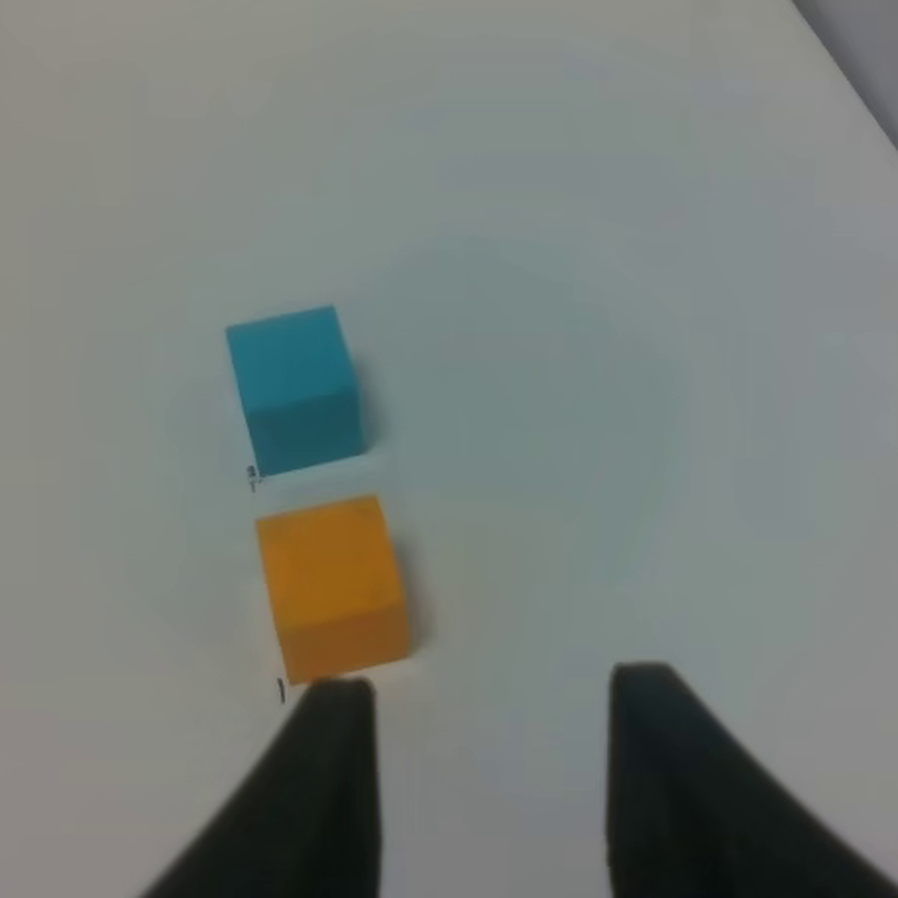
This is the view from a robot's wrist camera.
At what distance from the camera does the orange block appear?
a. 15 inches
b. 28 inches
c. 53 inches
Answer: a
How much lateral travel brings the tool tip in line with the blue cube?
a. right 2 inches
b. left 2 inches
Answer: b
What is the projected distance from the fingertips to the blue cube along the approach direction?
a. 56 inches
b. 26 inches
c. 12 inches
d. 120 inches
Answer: c
